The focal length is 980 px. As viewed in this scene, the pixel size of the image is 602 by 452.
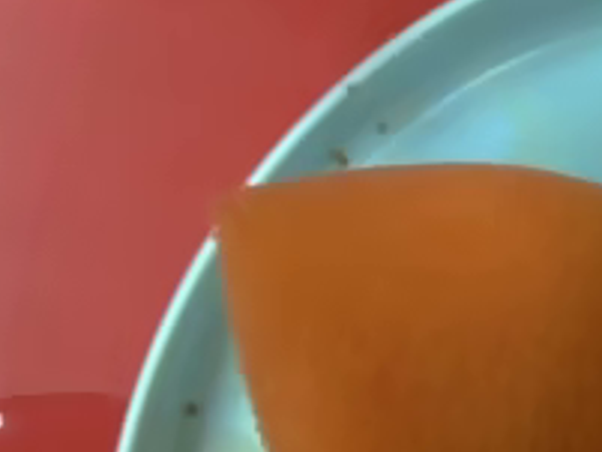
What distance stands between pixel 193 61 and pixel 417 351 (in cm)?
7.6

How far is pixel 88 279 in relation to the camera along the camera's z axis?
0.504 feet

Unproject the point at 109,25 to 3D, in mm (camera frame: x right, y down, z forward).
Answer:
(-27, -29, 151)

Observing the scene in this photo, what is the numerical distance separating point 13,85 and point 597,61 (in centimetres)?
8.5

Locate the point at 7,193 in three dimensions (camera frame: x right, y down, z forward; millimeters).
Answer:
(-41, -4, 152)

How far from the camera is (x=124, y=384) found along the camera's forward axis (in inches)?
6.12

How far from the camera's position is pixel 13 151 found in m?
0.151

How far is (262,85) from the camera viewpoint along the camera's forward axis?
15.3 centimetres

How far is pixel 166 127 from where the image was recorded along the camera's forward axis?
0.153 meters

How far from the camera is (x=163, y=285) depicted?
0.154 m

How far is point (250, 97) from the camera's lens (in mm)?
153

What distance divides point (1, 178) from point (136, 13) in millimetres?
31

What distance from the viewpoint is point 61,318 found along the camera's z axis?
0.154m

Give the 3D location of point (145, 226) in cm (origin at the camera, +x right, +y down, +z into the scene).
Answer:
(-2.2, 0.0, 15.3)

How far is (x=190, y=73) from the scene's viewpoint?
0.152 meters
